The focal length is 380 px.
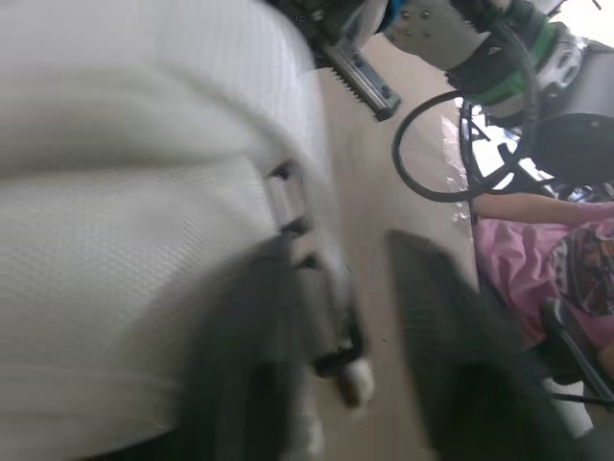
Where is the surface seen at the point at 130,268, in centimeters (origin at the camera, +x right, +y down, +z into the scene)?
(-3.1, 0.7, 6.6)

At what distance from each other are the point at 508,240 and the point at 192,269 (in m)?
0.933

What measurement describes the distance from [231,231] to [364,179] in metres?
0.183

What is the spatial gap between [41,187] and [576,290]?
94.0 cm

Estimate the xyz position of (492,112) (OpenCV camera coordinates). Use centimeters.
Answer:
(12.8, -7.9, 26.3)

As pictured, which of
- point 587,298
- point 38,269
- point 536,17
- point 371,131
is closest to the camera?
point 38,269

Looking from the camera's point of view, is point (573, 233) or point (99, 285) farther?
point (573, 233)

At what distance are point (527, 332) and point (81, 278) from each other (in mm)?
864

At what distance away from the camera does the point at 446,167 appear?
14.26 inches

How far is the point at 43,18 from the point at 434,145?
1.120 feet

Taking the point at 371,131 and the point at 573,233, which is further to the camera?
the point at 573,233

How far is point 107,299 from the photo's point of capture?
0.063 m

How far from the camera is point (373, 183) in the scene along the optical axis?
266mm

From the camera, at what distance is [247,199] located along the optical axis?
0.325ft

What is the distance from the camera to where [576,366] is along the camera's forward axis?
63.8 cm

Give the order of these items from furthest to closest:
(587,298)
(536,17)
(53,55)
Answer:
(587,298) → (536,17) → (53,55)

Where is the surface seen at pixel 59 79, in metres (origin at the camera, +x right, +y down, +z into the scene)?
(-0.057, -0.033, 0.085)

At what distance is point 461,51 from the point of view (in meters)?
0.223

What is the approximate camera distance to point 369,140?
29.8 cm

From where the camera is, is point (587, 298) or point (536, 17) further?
point (587, 298)

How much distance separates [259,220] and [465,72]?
0.201m

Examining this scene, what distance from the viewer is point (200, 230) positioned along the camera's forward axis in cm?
8.4

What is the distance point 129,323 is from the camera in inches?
2.52
